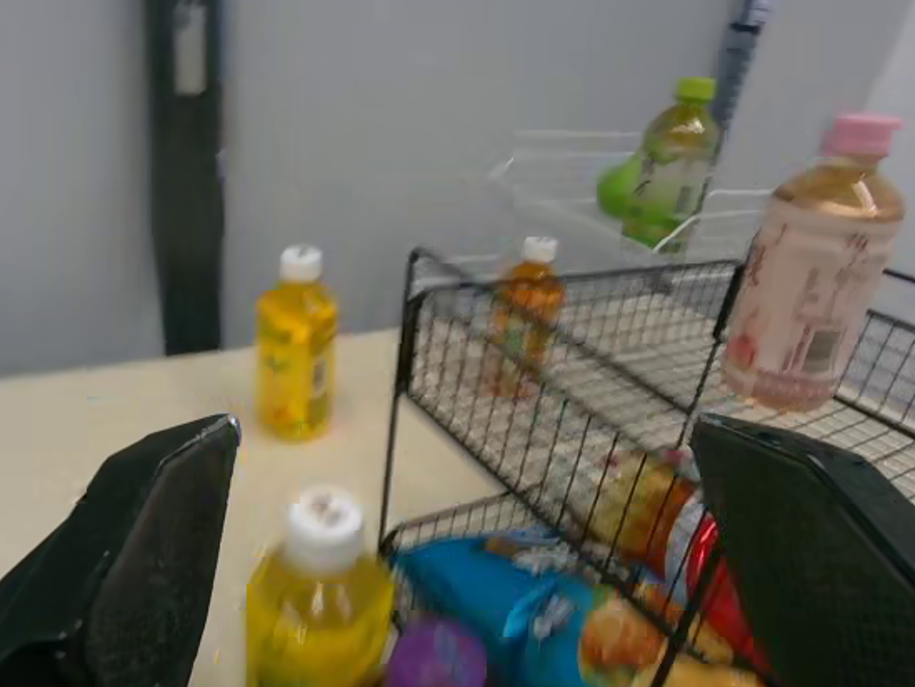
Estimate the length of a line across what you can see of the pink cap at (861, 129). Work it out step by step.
Real span ~ 1.7 cm
Endpoints: (861, 153), (862, 113)
Span in the image = sqrt((862 - 861)**2 + (153 - 113)**2) = 40 px
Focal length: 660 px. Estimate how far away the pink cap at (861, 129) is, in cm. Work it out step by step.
Depth = focal length * real span / span in the image = 660 * 1.7 / 40 = 28.1 cm
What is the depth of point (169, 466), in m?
0.076
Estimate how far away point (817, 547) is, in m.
0.071
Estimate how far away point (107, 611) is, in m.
0.060
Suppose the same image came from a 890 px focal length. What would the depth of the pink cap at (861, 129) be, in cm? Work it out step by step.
Depth = focal length * real span / span in the image = 890 * 1.7 / 40 = 37.8 cm
